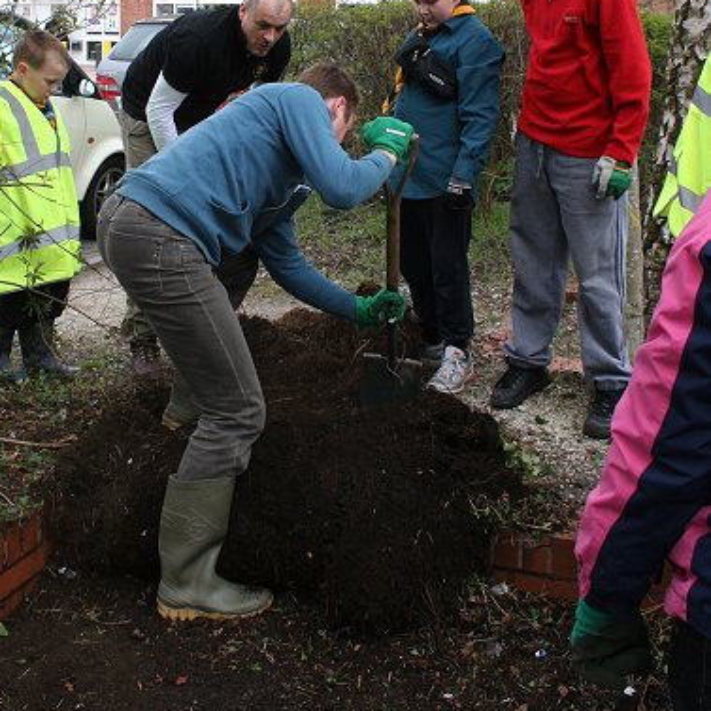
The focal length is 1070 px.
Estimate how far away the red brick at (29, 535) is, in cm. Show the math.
Opposite edges: (27, 515), (33, 555)
Real span: about 12.1 cm
Apparent span = sqrt((33 - 27)^2 + (555 - 515)^2) = 40 px
Depth = focal length * real span / apparent span = 1070 * 12.1 / 40 = 323.7 cm
